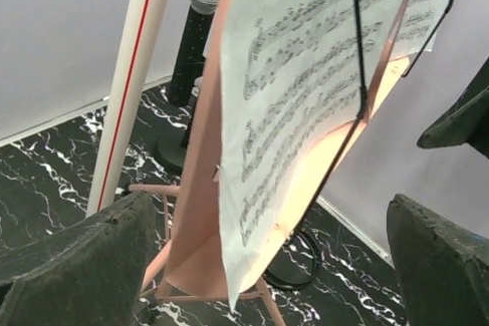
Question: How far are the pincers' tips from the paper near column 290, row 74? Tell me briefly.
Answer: Distance is 0.070 metres.

